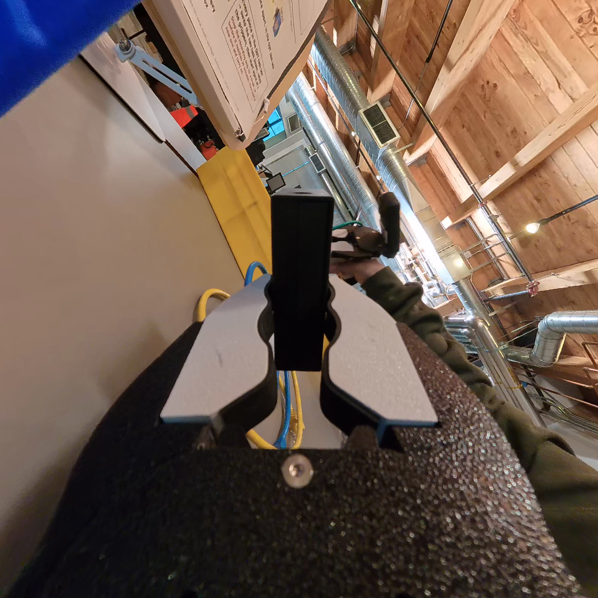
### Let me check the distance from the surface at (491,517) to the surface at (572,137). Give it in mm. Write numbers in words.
three thousand six hundred sixteen millimetres

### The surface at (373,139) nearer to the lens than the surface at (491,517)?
no

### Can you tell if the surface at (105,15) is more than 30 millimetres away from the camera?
yes

